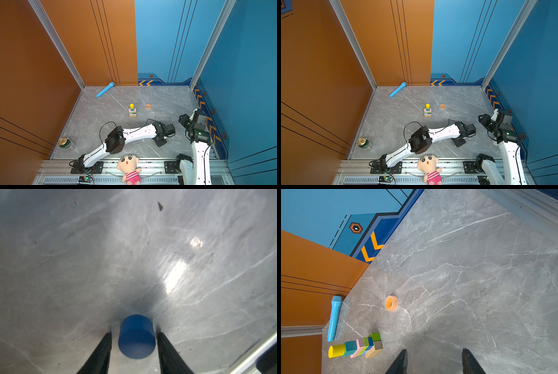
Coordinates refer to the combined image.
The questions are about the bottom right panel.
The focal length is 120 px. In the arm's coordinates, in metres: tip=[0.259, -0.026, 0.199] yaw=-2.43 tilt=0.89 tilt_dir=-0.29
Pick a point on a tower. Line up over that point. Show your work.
Tower: pixel (357, 347)
Spot straight below the gripper: (482, 333)
Offset right in the image: about -0.364 m
Offset up in the image: about -0.052 m
Image right, in the arm's axes = (cos(yaw), sin(yaw)) = (cos(-2.43), sin(-2.43)) = (-0.757, -0.653)
Image up, in the arm's axes = (-sin(yaw), cos(yaw)) = (0.653, -0.757)
Move = offset right * image right + offset up * image up = -0.364 * (-0.757, -0.653) + (-0.052) * (0.653, -0.757) = (0.242, 0.277) m
Target = tip + move = (0.259, -0.026) + (0.242, 0.277) = (0.501, 0.251) m
Distance to move = sqrt(0.242^2 + 0.277^2) = 0.368 m
Lined up already (within 0.02 m)? 0.368 >= 0.02, so no
